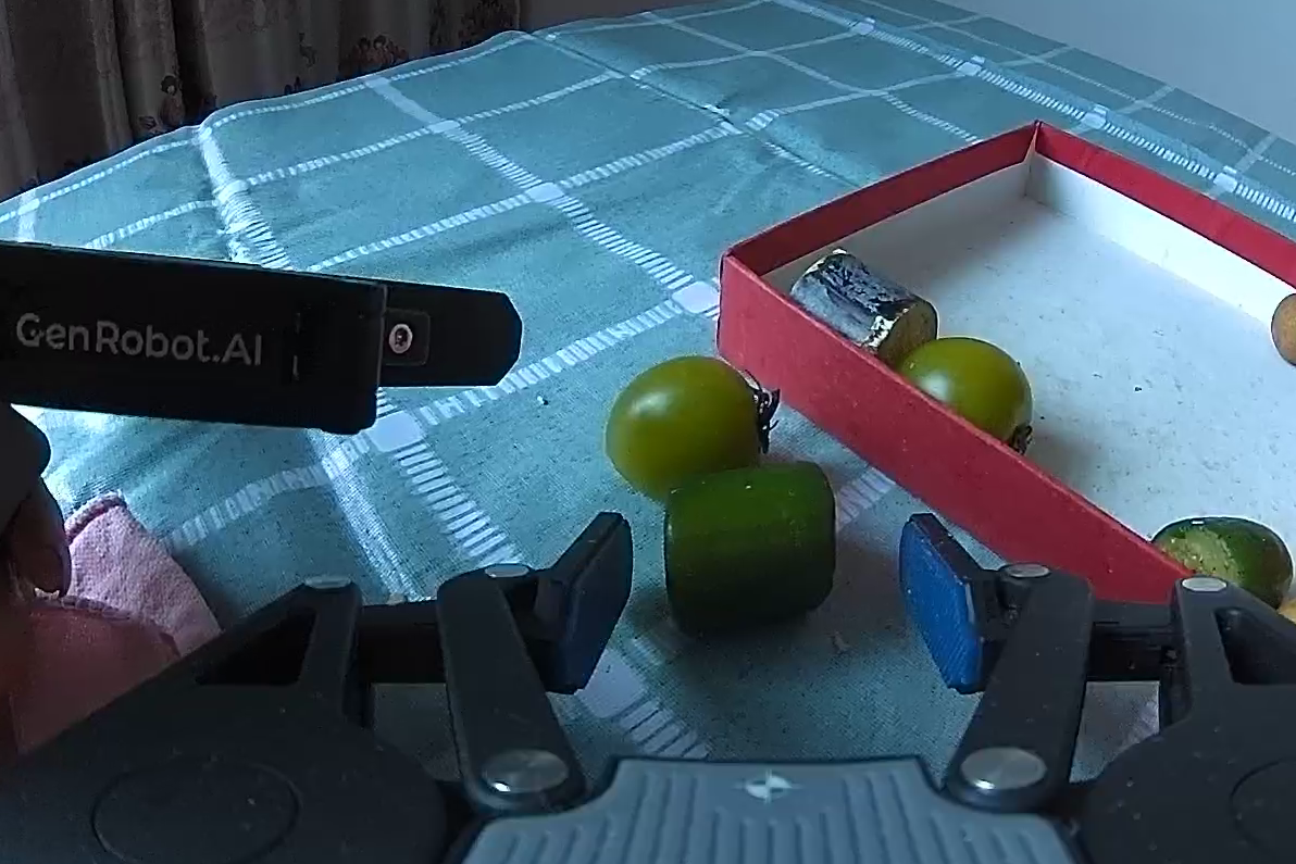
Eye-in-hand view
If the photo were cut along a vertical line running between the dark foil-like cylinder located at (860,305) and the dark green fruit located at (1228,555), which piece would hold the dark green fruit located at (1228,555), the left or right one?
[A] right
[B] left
A
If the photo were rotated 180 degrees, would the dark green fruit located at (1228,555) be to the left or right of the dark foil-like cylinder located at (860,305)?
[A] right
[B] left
B
